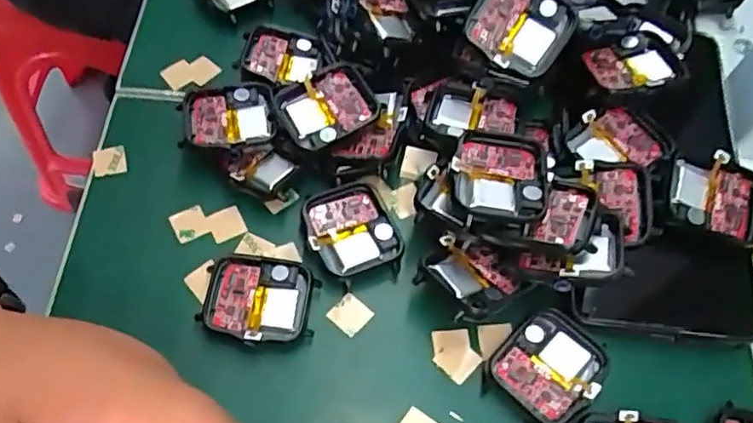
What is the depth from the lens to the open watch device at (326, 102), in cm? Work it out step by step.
Opposite edges: (282, 128), (367, 85)
Actual size parallel to the image plane ≈ 4.4 cm
Apparent size = √((367 − 282)² + (128 − 85)²) = 95 px
Focal length ≈ 620 px
Distance = focal length × actual size / apparent size = 620 × 4.4 / 95 = 28.7 cm
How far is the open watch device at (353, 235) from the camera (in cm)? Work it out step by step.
Opposite edges: (349, 184), (394, 278)
Actual size parallel to the image plane ≈ 4.7 cm
Apparent size = √((394 − 349)² + (278 − 184)²) = 104 px
Distance = focal length × actual size / apparent size = 620 × 4.7 / 104 = 28.0 cm
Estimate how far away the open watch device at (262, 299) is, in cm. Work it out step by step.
Opposite edges: (204, 299), (311, 299)
Actual size parallel to the image plane ≈ 4.6 cm
Apparent size = 311 − 204 = 107 px
Distance = focal length × actual size / apparent size = 620 × 4.6 / 107 = 26.7 cm
